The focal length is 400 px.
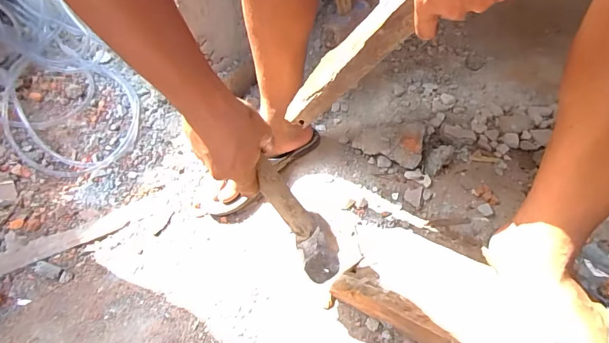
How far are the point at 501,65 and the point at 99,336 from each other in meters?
0.954

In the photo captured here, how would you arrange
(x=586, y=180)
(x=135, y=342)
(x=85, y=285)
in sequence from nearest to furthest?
1. (x=586, y=180)
2. (x=135, y=342)
3. (x=85, y=285)

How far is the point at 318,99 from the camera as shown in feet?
1.766

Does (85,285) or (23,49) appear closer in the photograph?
(85,285)

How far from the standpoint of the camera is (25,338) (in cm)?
56.2

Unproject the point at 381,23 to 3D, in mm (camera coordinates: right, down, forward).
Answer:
(82, -156, 423)

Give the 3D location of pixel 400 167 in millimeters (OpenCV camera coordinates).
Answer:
(179, -6, 742)

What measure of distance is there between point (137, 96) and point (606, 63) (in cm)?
80.9

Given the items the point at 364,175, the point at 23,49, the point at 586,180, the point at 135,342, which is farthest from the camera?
the point at 23,49

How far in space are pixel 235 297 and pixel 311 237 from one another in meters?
0.203

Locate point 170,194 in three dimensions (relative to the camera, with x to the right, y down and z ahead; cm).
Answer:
(-24.7, 4.2, 74.2)

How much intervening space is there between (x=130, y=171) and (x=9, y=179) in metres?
0.197

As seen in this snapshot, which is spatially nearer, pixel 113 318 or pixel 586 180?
pixel 586 180

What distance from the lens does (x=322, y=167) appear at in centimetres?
76.2

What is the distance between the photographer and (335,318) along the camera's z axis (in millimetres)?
572

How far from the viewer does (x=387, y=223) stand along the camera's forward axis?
675 mm

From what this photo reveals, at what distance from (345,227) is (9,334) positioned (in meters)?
0.516

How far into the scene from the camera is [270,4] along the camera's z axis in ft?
1.825

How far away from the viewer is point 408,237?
635 millimetres

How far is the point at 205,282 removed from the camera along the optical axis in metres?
0.632

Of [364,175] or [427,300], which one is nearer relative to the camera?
[427,300]

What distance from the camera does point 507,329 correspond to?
19.17 inches

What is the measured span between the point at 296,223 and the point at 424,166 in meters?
0.349
